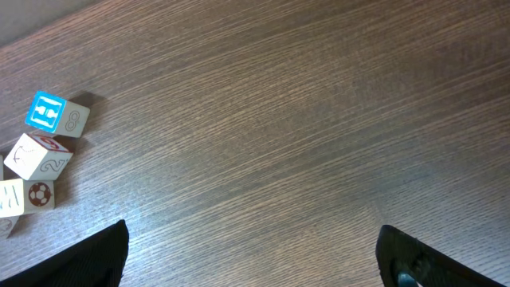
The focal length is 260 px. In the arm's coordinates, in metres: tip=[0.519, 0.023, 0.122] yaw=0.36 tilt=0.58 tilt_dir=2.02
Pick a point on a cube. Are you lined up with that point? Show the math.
Cube: pixel (56, 115)
Where the gripper would land: (261, 205)
Gap right in the picture ≈ -0.173 m
Gap up in the picture ≈ 0.074 m
Picture right, in the arm's axes = (cos(yaw), sin(yaw)) = (cos(0.36), sin(0.36)) = (0.936, 0.352)
Picture up, in the arm's axes = (-sin(yaw), cos(yaw)) = (-0.352, 0.936)
Move = gap right × picture right + gap up × picture up = -0.173 × (0.936, 0.352) + 0.074 × (-0.352, 0.936) = (-0.188, 0.008) m
New position = tip + move = (0.519, 0.023) + (-0.188, 0.008) = (0.331, 0.031) m
Distance to move = √((-0.188)² + 0.008²) = 0.188 m
Lined up (within 0.02 m)? 0.188 ≥ 0.02, so no
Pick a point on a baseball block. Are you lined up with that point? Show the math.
Baseball block: pixel (27, 195)
Where the gripper would land: (261, 205)
Gap right in the picture ≈ -0.195 m
Gap up in the picture ≈ 0.008 m
Picture right, in the arm's axes = (cos(yaw), sin(yaw)) = (cos(0.36), sin(0.36)) = (0.936, 0.352)
Picture up, in the arm's axes = (-sin(yaw), cos(yaw)) = (-0.352, 0.936)
Move = gap right × picture right + gap up × picture up = -0.195 × (0.936, 0.352) + 0.008 × (-0.352, 0.936) = (-0.185, -0.061) m
New position = tip + move = (0.519, 0.023) + (-0.185, -0.061) = (0.334, -0.038) m
Distance to move = √((-0.185)² + (-0.061)²) = 0.195 m
Lined up (within 0.02 m)? 0.195 ≥ 0.02, so no
